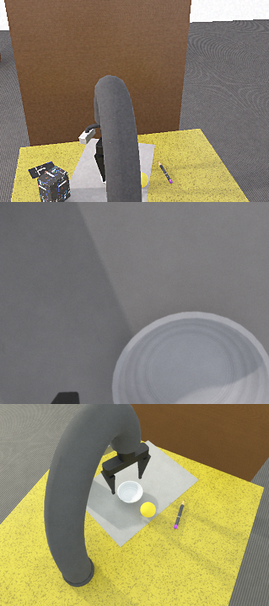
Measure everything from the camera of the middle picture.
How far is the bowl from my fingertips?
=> 50 millimetres
